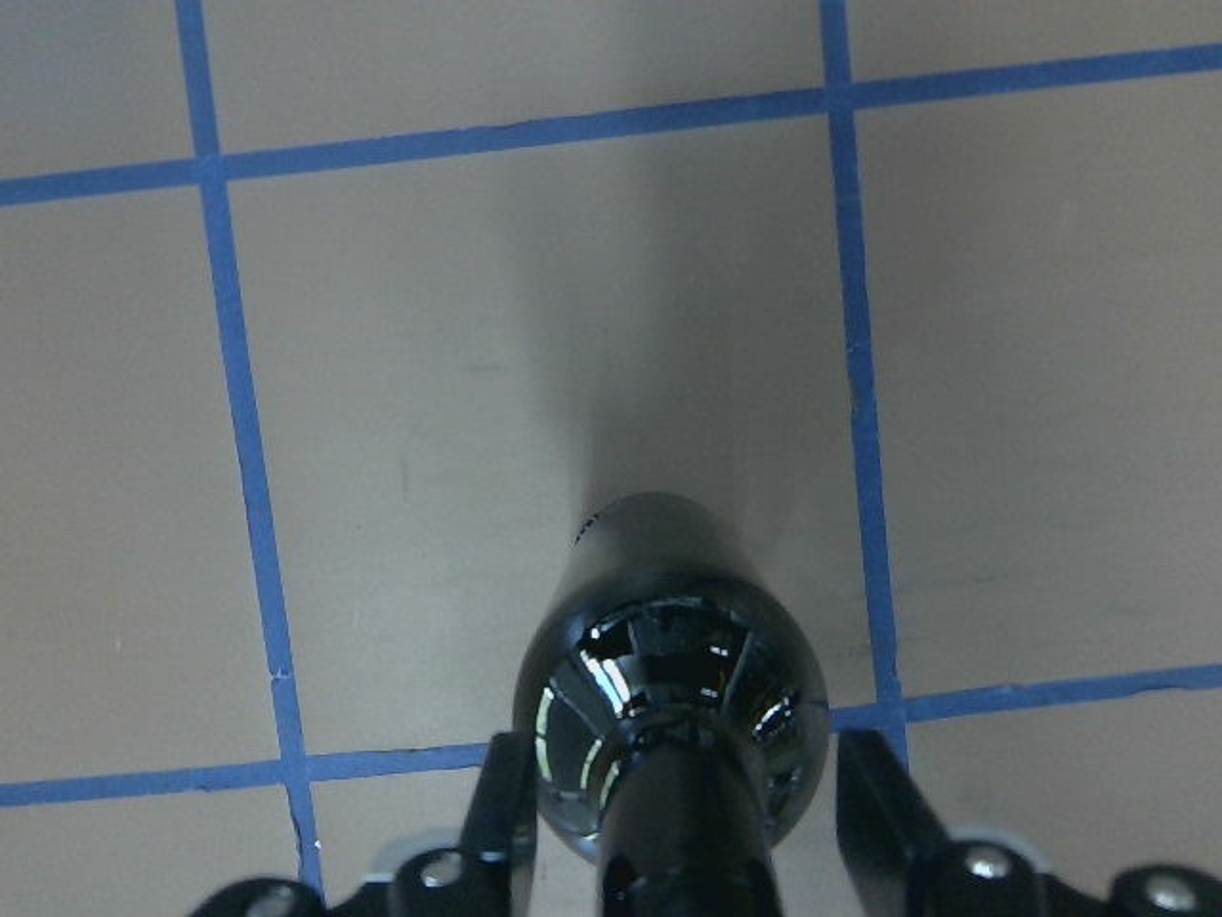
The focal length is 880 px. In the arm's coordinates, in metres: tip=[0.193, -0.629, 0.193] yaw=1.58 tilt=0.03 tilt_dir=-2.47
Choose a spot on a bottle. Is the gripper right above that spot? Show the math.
Bottle: pixel (667, 705)
Where the gripper would land: (684, 779)
Error right in the image ≈ -0.002 m
Error up in the image ≈ 0.005 m
Image right, in the arm's axes = (cos(yaw), sin(yaw)) = (cos(1.58), sin(1.58)) = (-0.009, 1.000)
Image up, in the arm's axes = (-sin(yaw), cos(yaw)) = (-1.000, -0.009)
Move = error right * image right + error up * image up = -0.002 * (-0.009, 1.000) + 0.005 * (-1.000, -0.009) = (-0.005, -0.002) m
New position = tip + move = (0.193, -0.629) + (-0.005, -0.002) = (0.188, -0.631) m
Length of the move = sqrt((-0.005)^2 + (-0.002)^2) = 0.005 m
Lined up (within 0.02 m)? 0.005 < 0.02, so yes
